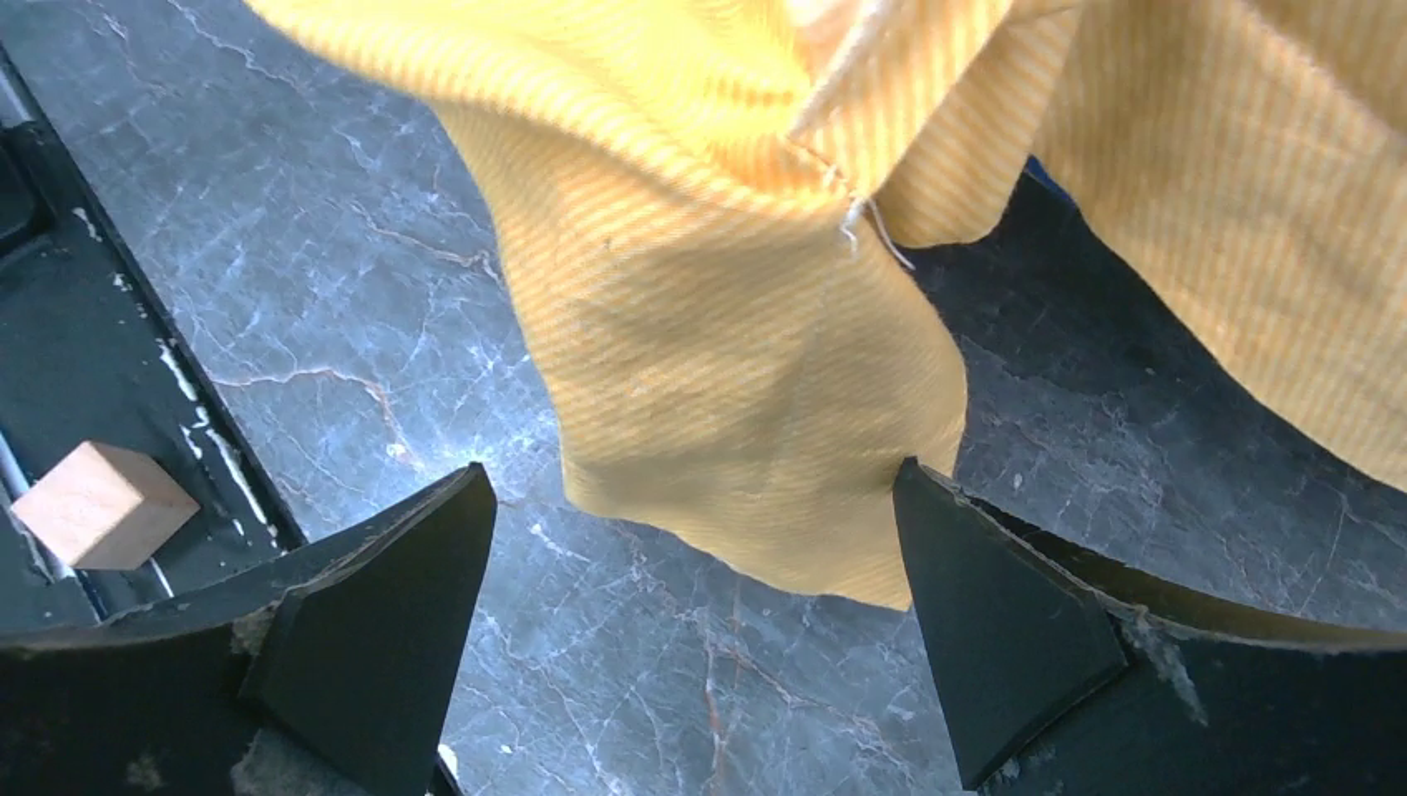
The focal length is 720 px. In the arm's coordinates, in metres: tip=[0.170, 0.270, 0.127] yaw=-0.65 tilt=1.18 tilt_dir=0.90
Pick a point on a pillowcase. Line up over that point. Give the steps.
Pillowcase: at (730, 398)
Where the gripper would land: (692, 481)
Offset right in the picture ~ 0.006 m
Offset up in the picture ~ 0.008 m
Picture right, in the arm's axes = (cos(yaw), sin(yaw)) = (cos(-0.65), sin(-0.65)) = (0.796, -0.605)
Picture up, in the arm's axes = (-sin(yaw), cos(yaw)) = (0.605, 0.796)
Move = offset right * picture right + offset up * picture up = 0.006 * (0.796, -0.605) + 0.008 * (0.605, 0.796) = (0.010, 0.003) m
New position = tip + move = (0.170, 0.270) + (0.010, 0.003) = (0.180, 0.273) m
Distance to move = sqrt(0.010**2 + 0.003**2) = 0.010 m
Already lined up (within 0.02 m)? 0.010 < 0.02, so yes
